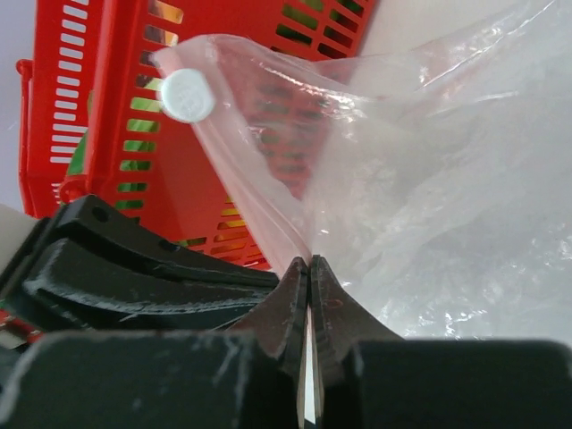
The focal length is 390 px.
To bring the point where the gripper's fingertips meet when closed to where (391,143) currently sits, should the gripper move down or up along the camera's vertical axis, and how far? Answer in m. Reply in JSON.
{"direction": "up", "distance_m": 0.079}

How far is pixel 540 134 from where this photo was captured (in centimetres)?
25.2

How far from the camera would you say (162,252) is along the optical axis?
185 millimetres

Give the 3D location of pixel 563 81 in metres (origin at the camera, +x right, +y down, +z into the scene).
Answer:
(0.185, -0.089, 0.241)

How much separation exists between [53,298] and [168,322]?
0.045 meters

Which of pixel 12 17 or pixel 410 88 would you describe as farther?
pixel 12 17

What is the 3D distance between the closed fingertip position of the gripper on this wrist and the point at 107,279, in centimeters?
8.1

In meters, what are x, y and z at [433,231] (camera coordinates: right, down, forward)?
(0.124, 0.013, 0.312)

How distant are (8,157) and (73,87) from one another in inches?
14.62

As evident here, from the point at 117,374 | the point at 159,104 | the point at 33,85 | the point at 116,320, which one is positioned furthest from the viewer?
the point at 33,85

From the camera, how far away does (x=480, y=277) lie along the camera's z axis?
28.4cm

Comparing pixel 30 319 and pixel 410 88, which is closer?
pixel 30 319

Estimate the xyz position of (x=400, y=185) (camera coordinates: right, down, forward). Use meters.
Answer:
(0.101, -0.026, 0.329)

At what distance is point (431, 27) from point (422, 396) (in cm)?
35.9

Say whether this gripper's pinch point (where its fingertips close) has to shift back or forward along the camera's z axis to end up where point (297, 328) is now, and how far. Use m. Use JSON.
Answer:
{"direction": "back", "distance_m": 0.069}

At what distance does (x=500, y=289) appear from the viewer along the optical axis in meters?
0.272

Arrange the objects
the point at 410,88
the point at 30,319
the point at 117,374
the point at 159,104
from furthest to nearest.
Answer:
the point at 410,88, the point at 159,104, the point at 30,319, the point at 117,374

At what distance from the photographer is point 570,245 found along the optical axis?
23.8 centimetres

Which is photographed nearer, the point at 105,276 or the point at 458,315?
the point at 105,276

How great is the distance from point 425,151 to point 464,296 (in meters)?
0.122

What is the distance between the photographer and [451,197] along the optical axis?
302 millimetres

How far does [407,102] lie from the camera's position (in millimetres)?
321

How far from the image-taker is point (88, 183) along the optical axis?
26.8cm

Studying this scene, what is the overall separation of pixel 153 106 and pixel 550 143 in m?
0.280

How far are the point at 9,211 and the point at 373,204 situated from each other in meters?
0.261

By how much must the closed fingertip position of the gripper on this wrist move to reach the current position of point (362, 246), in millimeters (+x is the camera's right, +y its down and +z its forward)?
(61, 12, 196)

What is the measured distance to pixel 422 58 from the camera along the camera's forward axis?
1.063 feet
